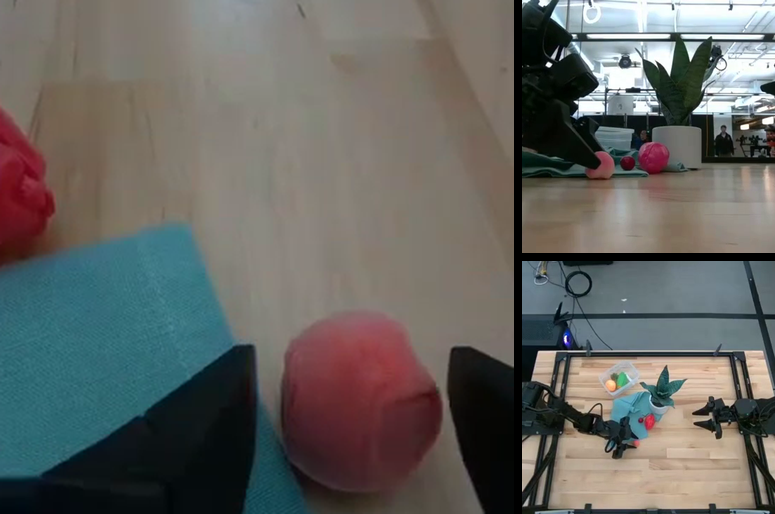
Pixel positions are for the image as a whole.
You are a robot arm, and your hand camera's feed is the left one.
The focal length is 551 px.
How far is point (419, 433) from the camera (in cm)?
9.9
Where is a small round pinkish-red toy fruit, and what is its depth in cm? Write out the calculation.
Position in the image: (362, 402)
Edge pixels: (361, 311), (361, 492)
Size in pixels = 492 - 311 = 181 px
Real size ~ 3.3 cm
Depth = focal length * real size / size in pixels = 551 * 3.3 / 181 = 10.0 cm
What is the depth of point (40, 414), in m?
0.114
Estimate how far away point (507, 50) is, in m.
0.204
